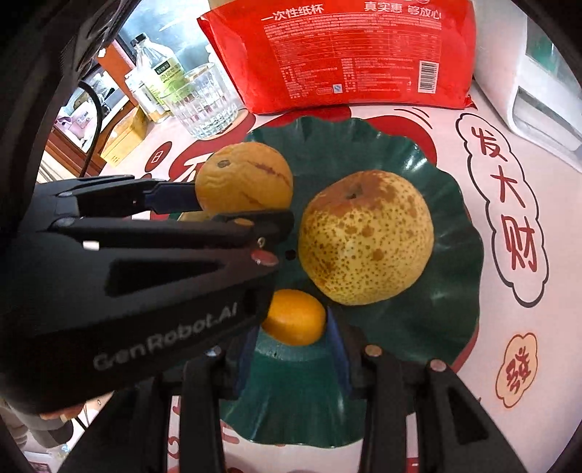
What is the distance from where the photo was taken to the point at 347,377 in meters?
0.068

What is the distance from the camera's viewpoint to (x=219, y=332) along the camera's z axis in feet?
0.155

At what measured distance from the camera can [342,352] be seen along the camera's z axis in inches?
3.19

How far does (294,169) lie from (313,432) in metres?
0.176

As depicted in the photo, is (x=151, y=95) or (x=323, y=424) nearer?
(x=323, y=424)

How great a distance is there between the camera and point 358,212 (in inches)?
3.29

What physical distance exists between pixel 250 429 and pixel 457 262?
0.148 metres

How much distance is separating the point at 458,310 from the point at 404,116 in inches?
7.62

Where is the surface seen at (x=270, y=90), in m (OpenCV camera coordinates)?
(-0.022, -0.167, 0.187)

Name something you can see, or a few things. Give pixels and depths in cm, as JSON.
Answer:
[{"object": "pear", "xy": [364, 243], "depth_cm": 8.0}, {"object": "small orange", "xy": [297, 318], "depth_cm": 10.4}]

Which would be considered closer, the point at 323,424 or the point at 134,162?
the point at 323,424

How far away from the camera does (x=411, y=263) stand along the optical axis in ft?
0.264

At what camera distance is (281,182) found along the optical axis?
0.347ft

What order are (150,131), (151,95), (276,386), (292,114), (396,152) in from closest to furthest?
(276,386)
(396,152)
(292,114)
(151,95)
(150,131)

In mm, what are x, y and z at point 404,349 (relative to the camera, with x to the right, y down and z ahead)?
(60, 52, 99)

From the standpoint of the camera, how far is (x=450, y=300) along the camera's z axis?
0.095 meters

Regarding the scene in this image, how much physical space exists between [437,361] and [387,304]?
52 millimetres

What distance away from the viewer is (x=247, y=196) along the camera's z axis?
101 millimetres
